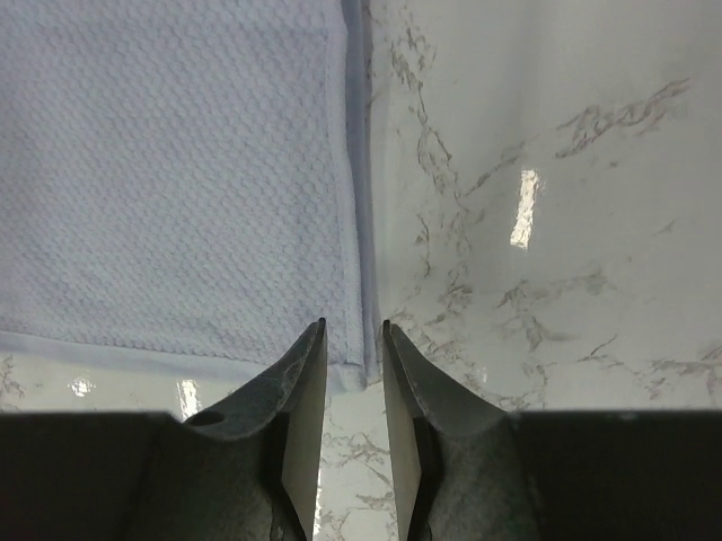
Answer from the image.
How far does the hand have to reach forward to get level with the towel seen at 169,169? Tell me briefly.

7.1 cm along the approach axis.

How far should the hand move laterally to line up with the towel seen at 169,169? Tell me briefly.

7.6 cm to the left, more or less.

